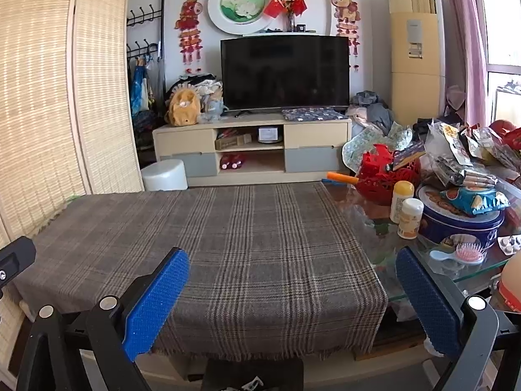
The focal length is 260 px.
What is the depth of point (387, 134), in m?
1.907
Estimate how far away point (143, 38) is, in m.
1.850
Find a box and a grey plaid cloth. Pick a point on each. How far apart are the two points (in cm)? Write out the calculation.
Box: pixel (238, 140), depth ≈ 189.1 cm
Grey plaid cloth: pixel (282, 279), depth ≈ 43.4 cm
Gap in the image plane ≈ 59.8 cm
Depth gap = 189.1 − 43.4 = 145.7 cm
Total distance = √(gap in the image plane² + depth gap²) = √(59.8² + 145.7²) = 157.5 cm
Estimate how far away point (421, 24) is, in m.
1.558
